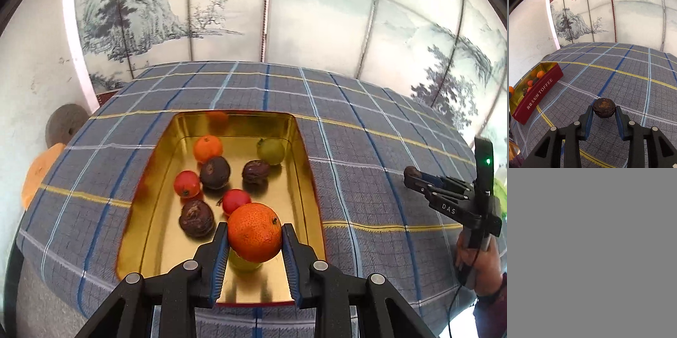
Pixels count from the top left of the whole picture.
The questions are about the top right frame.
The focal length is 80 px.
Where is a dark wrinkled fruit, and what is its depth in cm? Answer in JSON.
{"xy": [604, 108], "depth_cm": 11.1}
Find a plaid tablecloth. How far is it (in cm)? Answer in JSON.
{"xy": [630, 82], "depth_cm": 19.2}
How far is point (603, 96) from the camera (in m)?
0.172
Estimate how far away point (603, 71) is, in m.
0.239
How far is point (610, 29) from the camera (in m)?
0.709
